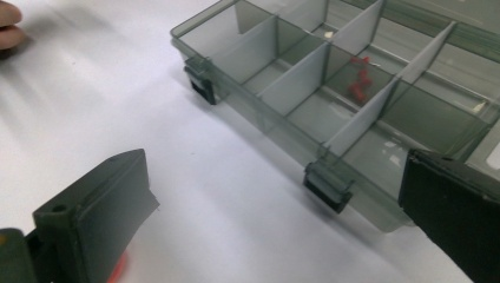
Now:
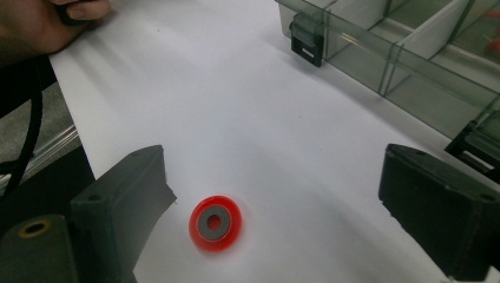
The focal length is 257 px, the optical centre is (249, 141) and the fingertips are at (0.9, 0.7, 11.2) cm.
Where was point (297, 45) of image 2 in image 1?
[194, 85]
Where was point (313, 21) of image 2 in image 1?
[199, 68]
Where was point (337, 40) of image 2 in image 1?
[223, 85]
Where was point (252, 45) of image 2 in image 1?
[160, 81]
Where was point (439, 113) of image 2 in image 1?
[297, 154]
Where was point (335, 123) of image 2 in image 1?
[222, 159]
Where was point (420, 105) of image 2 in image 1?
[286, 146]
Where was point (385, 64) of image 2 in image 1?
[256, 113]
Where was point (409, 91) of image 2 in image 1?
[277, 136]
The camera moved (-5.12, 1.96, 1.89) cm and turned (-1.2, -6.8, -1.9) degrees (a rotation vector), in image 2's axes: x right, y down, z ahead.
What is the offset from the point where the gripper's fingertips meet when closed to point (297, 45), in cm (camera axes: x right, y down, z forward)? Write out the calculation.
In image 1: (194, 85)
Lens distortion: small
Corrected for the turn = (194, 85) rotated by (1.2, 6.8, 1.9) degrees = (227, 79)
Disparity in x = 227 - 297 = -70 px
Pixels from centre = 227 - 249 = -22 px
Depth = (focal length * move right - pixels from centre * move ahead) / disparity = (257 * (-5.12) - (-22) * 1.89) / (-70) = (-1315.84 - (-41.58)) / (-70) = -1274.26 / (-70) = 18.2 cm
Right of the camera = (x - centre x) * depth / focal length = (297 - 249) * 18.2 / 257 = 3.4 cm
Down from the camera = (y - centre y) * depth / focal length = (45 - 141) * 18.2 / 257 = -6.8 cm
From the fingertips = (right, down, depth) - fingertips = (3.4, -6.8, 18.2) - (0.9, 0.7, 11.2) = (2.5, -7.5, 7.0) cm
If I closed now, would that point be between the fingertips? no
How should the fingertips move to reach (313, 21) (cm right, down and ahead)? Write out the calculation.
In image 1: (199, 68)
Lens distortion: small
Corrected for the turn = (199, 68) rotated by (1.2, 6.8, 1.9) degrees = (232, 62)
Disparity in x = 232 - 313 = -81 px
Pixels from centre = 232 - 249 = -17 px
Depth = (focal length * move right - pixels from centre * move ahead) / disparity = (257 * (-5.12) - (-17) * 1.89) / (-81) = (-1315.84 - (-32.13)) / (-81) = -1283.71 / (-81) = 15.8 cm
Right of the camera = (x - centre x) * depth / focal length = (313 - 249) * 15.8 / 257 = 3.9 cm
Down from the camera = (y - centre y) * depth / focal length = (21 - 141) * 15.8 / 257 = -7.4 cm
From the fingertips = (right, down, depth) - fingertips = (3.9, -7.4, 15.8) - (0.9, 0.7, 11.2) = (3.0, -8.1, 4.6) cm
If I closed now, would that point be between the fingertips? no
